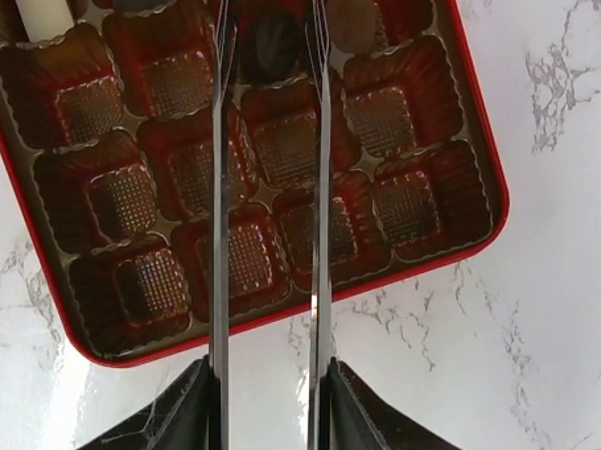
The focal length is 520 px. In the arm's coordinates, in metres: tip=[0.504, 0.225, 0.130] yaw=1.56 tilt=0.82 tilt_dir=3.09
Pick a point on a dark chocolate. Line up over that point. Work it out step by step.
Dark chocolate: at (275, 42)
Going straight down, the gripper lands at: (260, 332)
Offset right in the image ≈ 0.006 m
Offset up in the image ≈ 0.124 m
Image right, in the arm's axes = (cos(yaw), sin(yaw)) = (cos(1.56), sin(1.56)) = (0.011, 1.000)
Image up, in the arm's axes = (-sin(yaw), cos(yaw)) = (-1.000, 0.011)
Move = offset right × image right + offset up × image up = 0.006 × (0.011, 1.000) + 0.124 × (-1.000, 0.011) = (-0.124, 0.007) m
Goal = tip + move = (0.504, 0.225) + (-0.124, 0.007) = (0.380, 0.232) m
Length of the move = √((-0.124)² + 0.007²) = 0.124 m
Already lined up (within 0.02 m)? 0.124 ≥ 0.02, so no
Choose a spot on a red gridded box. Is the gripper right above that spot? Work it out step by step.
Red gridded box: at (152, 287)
Going straight down, the gripper lands at: (260, 332)
Offset right in the image ≈ -0.053 m
Offset up in the image ≈ 0.023 m
Image right, in the arm's axes = (cos(yaw), sin(yaw)) = (cos(1.56), sin(1.56)) = (0.011, 1.000)
Image up, in the arm's axes = (-sin(yaw), cos(yaw)) = (-1.000, 0.011)
Move = offset right × image right + offset up × image up = -0.053 × (0.011, 1.000) + 0.023 × (-1.000, 0.011) = (-0.024, -0.053) m
Goal = tip + move = (0.504, 0.225) + (-0.024, -0.053) = (0.480, 0.172) m
Length of the move = √((-0.024)² + (-0.053)²) = 0.058 m
Lined up (within 0.02 m)? 0.058 ≥ 0.02, so no
